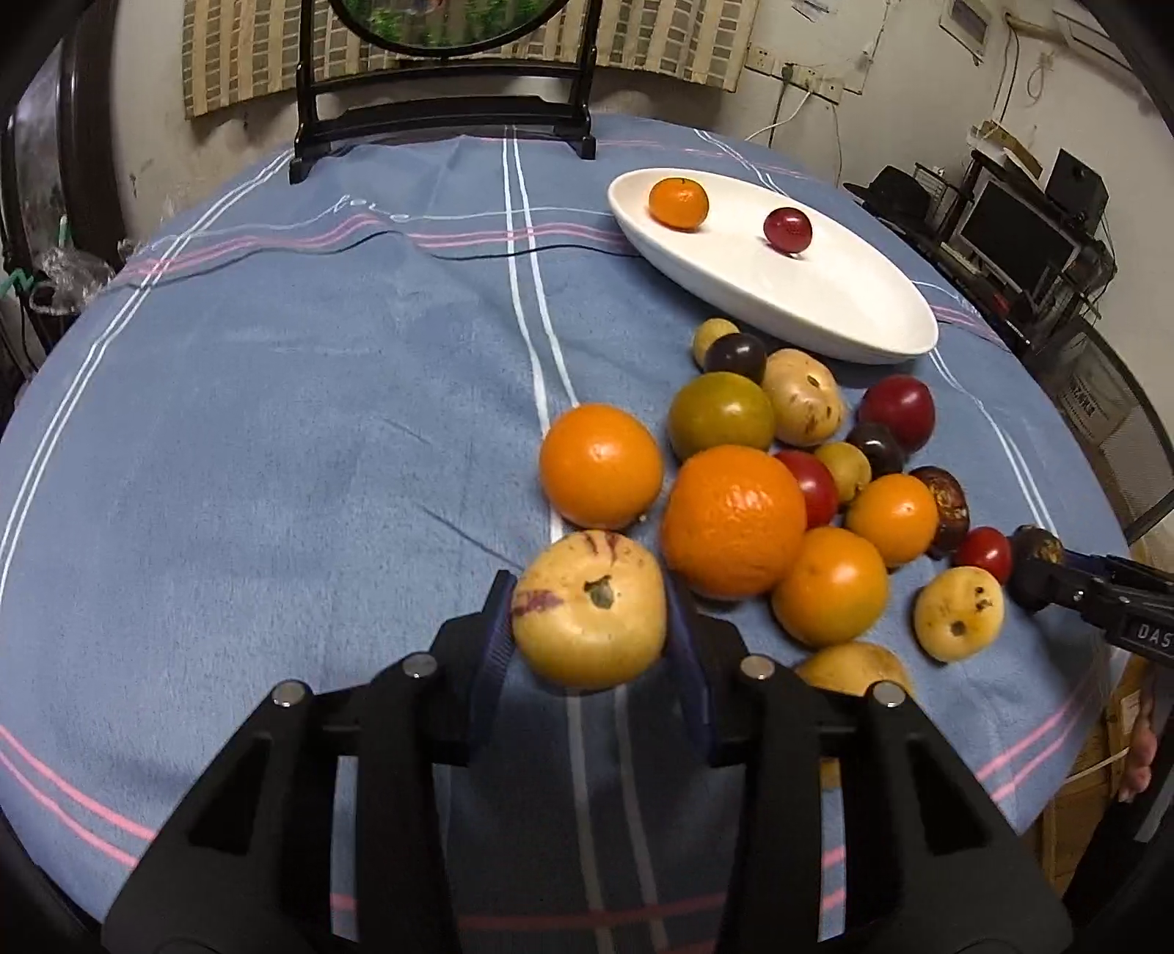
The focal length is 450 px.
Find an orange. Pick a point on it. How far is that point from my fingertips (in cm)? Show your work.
Where the fingertips would meet: at (585, 583), depth ≈ 13.1 cm
Orange: at (735, 514), depth ≈ 11.3 cm
Forward = object depth - fingertip depth = 11.3 - 13.1 = -1.8 cm
Right of the fingertips ≈ 3.9 cm
Down from the fingertips ≈ -2.2 cm
Distance = √(forward² + right² + down²) = √((-1.8)² + 3.9² + (-2.2)²) = 4.8 cm
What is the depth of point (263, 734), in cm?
5.2
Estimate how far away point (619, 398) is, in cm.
18.2
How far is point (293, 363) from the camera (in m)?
0.17
